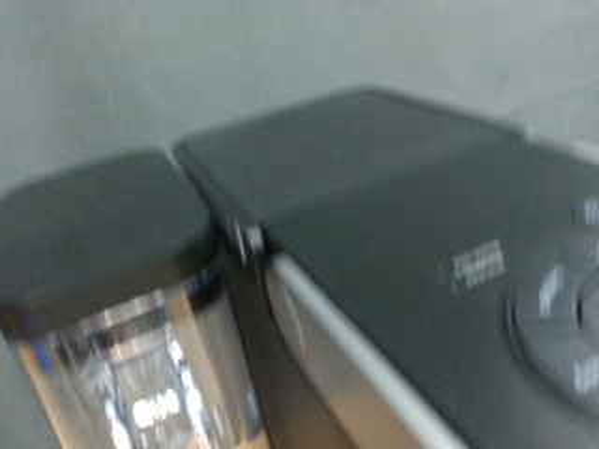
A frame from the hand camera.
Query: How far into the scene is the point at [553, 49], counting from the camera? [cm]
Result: 59.7 cm
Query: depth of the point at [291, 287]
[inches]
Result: 6.3 in
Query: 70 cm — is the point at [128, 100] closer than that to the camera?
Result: yes
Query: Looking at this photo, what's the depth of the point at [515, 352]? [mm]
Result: 119 mm
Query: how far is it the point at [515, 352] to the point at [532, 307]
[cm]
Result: 1.5 cm
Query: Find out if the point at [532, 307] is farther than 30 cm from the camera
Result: no
